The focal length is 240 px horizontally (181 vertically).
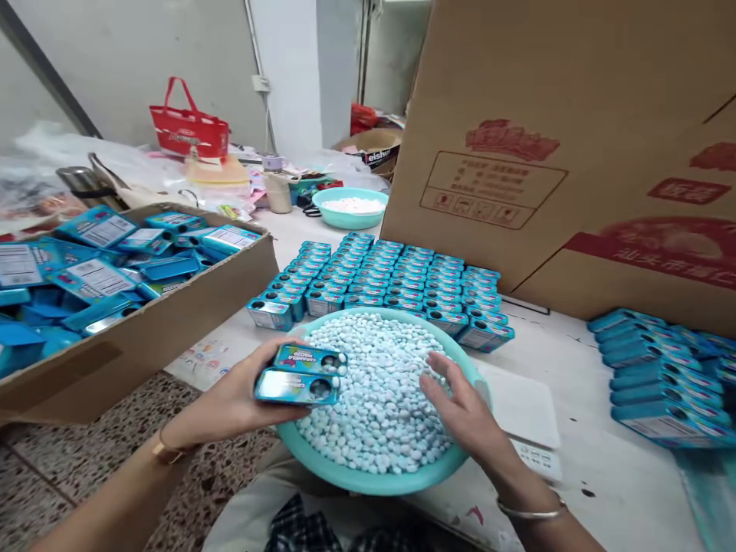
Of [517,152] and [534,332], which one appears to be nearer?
[517,152]

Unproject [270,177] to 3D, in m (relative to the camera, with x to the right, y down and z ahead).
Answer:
(-0.348, -0.464, 0.832)

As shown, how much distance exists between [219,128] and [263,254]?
873 millimetres

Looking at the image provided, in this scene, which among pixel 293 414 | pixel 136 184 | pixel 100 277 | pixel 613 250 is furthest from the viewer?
pixel 136 184

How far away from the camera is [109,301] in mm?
393

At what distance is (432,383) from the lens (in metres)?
0.297

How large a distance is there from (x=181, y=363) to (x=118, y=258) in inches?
12.38

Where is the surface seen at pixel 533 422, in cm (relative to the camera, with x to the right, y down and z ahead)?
(26.9, 31.7, 40.7)

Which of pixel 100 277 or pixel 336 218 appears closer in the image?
pixel 100 277

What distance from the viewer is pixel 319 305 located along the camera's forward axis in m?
0.509

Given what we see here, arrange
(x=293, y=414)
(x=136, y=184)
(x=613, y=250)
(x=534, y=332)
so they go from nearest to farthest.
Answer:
(x=293, y=414), (x=613, y=250), (x=534, y=332), (x=136, y=184)

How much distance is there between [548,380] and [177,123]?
58.90 inches

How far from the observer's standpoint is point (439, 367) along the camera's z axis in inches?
13.55

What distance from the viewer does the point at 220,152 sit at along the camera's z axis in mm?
969

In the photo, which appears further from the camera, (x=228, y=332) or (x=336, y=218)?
(x=336, y=218)

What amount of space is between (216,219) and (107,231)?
0.205 meters

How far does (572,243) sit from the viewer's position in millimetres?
523

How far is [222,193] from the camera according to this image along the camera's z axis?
0.886 metres

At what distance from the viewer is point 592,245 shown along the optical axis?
50.7 cm

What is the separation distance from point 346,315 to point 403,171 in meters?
0.444

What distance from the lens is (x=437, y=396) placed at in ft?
0.934

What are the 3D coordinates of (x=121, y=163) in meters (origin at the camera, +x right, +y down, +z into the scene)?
(-0.797, -0.483, 0.728)

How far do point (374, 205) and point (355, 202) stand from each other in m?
0.086
